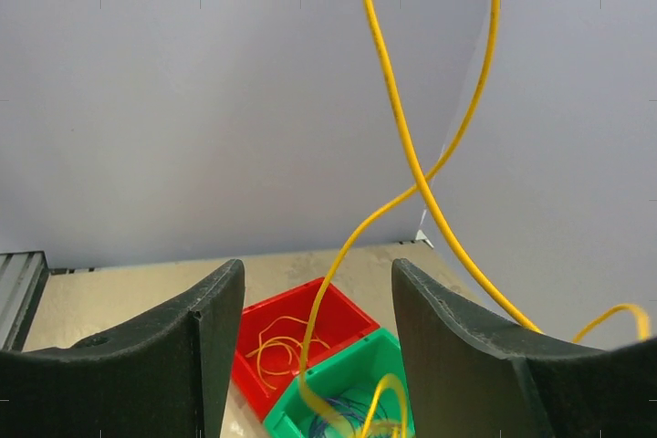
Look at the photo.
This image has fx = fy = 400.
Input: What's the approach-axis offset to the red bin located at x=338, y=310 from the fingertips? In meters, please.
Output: 0.175
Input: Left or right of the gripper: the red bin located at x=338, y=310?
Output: right
